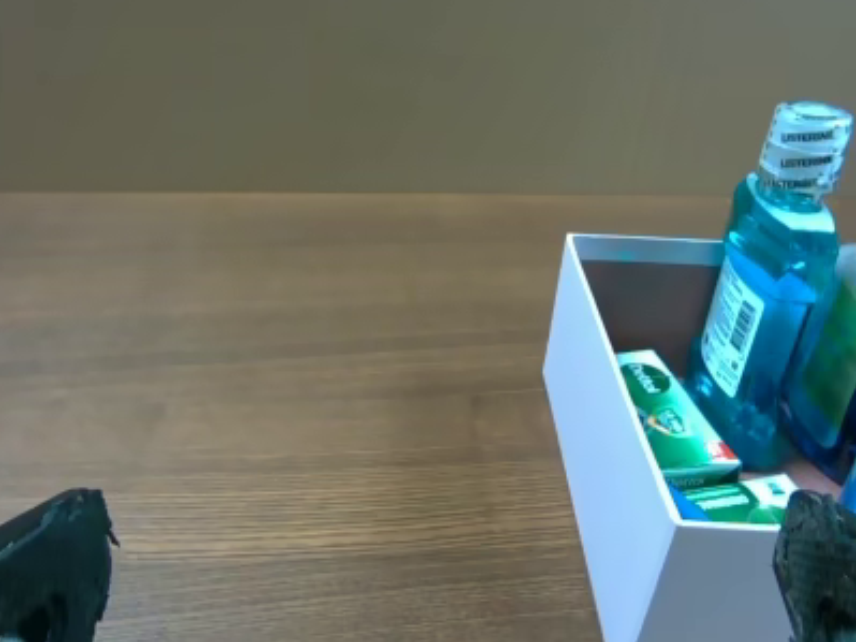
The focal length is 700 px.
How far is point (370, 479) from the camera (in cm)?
33.1
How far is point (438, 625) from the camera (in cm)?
26.9
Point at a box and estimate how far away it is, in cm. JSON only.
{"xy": [683, 578], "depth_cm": 21.4}
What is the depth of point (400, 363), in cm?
41.1
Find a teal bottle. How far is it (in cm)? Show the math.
Location: (777, 275)
Edges: (722, 268), (828, 297)
Size in pixels = sqrt((828 - 722)^2 + (297 - 268)^2) = 110 px
Physical size: about 5.0 cm
Distance = focal length * physical size / size in pixels = 700 * 5.0 / 110 = 31.8 cm
